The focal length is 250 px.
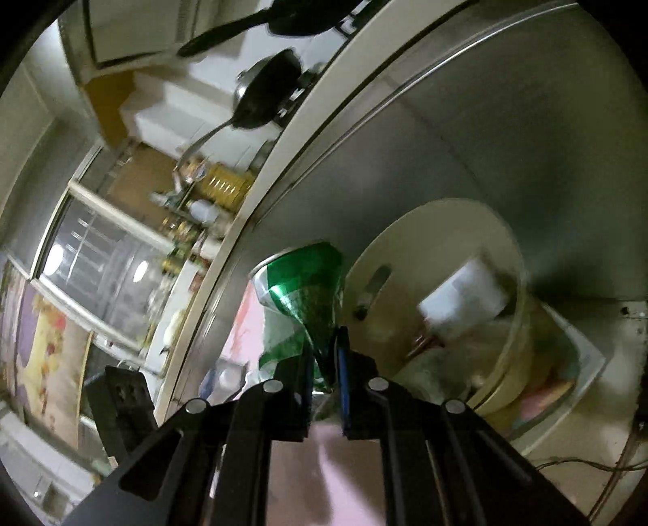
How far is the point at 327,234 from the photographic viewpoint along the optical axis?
27.71 inches

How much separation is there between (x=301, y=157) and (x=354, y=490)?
0.483m

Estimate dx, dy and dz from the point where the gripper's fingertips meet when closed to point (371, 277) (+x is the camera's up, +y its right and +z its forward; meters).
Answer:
(0.036, 0.051, 0.151)

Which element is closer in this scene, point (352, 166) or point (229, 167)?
point (352, 166)

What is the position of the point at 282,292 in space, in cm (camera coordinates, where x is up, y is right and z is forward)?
(-0.7, -2.0, 11.6)

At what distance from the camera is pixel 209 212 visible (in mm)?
1064

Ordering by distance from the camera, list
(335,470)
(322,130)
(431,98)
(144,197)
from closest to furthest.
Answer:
(335,470) → (431,98) → (322,130) → (144,197)

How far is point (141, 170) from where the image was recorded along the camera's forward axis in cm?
113.5

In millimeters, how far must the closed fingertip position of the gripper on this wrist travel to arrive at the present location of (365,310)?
159

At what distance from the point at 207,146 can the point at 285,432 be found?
1.311m

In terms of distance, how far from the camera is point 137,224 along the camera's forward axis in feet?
3.705

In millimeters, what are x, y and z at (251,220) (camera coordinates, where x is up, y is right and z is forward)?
(209, -274, 882)

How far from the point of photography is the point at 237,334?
46.1 centimetres

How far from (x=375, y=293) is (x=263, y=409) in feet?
0.753

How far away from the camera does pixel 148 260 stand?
1.214 metres

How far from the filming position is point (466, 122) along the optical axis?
0.217 meters

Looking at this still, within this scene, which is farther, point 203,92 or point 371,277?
point 203,92

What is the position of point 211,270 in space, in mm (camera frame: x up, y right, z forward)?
(23, -400, 811)

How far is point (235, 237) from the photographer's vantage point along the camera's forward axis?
0.852 m

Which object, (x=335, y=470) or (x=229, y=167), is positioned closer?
(x=335, y=470)

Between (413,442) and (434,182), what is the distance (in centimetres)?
37.1

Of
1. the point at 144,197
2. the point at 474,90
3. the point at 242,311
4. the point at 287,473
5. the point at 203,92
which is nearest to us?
the point at 287,473

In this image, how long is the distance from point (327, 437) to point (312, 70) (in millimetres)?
553

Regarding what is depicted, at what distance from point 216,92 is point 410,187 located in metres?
1.093

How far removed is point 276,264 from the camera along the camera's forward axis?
0.118 metres

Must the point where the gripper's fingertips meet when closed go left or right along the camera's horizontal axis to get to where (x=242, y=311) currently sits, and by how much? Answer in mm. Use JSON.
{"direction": "left", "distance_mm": 175}

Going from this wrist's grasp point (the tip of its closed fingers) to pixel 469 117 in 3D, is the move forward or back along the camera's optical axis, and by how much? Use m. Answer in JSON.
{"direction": "forward", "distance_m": 0.079}
